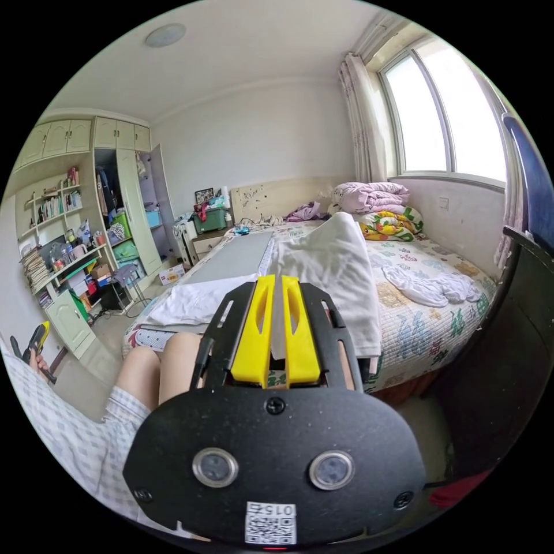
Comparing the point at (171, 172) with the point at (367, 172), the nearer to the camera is the point at (367, 172).
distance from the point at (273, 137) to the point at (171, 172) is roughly 6.0 ft
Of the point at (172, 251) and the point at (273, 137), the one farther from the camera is the point at (172, 251).
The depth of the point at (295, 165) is 7.0 ft.
